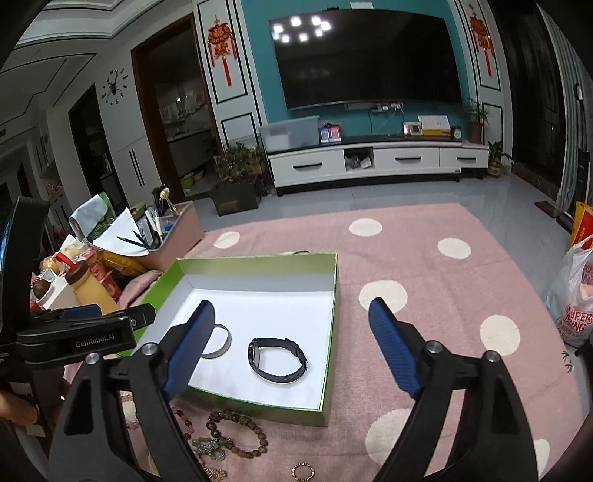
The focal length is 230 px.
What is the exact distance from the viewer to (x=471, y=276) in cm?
28.6

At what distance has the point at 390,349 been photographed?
0.285ft

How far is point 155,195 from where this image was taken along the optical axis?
1.627 feet

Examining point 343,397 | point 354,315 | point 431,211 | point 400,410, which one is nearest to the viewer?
point 400,410

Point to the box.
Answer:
[334,297]

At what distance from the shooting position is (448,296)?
0.891 feet

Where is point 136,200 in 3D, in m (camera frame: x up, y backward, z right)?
(0.546, -2.513, -2.116)

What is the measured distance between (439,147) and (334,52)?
1189 millimetres

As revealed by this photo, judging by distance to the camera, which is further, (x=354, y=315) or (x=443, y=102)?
(x=443, y=102)

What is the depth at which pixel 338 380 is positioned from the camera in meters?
0.218

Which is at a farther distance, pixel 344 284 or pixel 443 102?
pixel 443 102

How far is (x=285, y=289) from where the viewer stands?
34.9cm

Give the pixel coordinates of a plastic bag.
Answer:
[578, 297]

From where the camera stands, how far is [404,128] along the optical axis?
1705 millimetres

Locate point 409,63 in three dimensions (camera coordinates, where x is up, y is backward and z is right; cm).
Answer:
(154.3, -133.7, 101.3)

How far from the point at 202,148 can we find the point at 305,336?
150.99 inches

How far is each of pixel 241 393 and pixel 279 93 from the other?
211.5cm

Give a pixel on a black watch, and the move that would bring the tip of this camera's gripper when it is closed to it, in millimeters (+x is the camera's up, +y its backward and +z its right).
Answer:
(278, 359), offset (-108, -124, -19)

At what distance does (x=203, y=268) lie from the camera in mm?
359

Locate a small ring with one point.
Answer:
(302, 472)

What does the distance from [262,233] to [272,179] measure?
4.818ft
